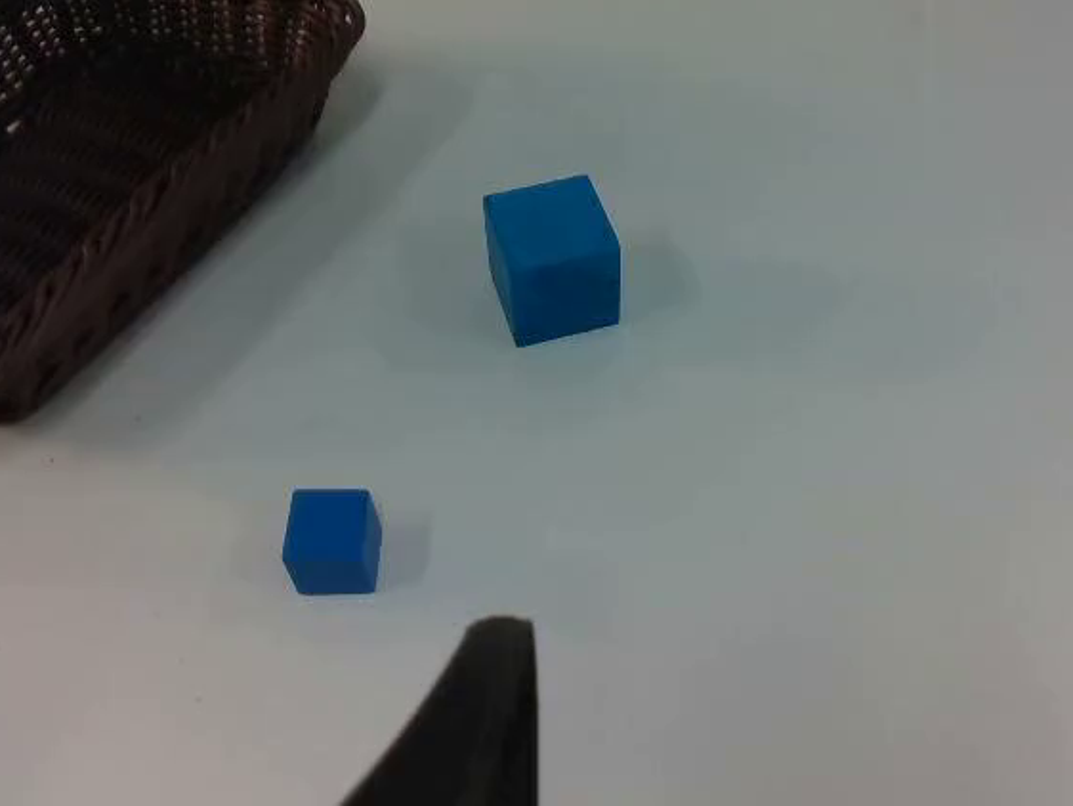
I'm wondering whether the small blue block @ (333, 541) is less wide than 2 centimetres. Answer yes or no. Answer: no
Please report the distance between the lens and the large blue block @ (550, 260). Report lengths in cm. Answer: 48.5 centimetres
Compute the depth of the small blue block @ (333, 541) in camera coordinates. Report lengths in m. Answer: 0.424 metres
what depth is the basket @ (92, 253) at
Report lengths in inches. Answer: 18.4 inches
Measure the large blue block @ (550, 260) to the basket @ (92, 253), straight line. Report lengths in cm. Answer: 18.2 centimetres
